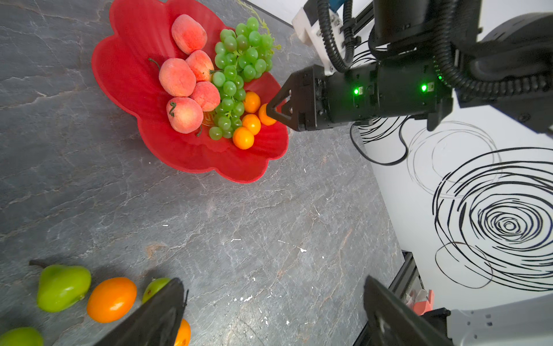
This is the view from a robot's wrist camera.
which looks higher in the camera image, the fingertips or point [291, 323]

The fingertips.

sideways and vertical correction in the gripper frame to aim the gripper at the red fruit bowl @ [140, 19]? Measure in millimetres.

157 millimetres left, 138 millimetres up.

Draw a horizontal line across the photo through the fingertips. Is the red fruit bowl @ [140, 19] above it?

Yes.

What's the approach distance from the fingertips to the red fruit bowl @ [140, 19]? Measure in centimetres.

21.9 centimetres.

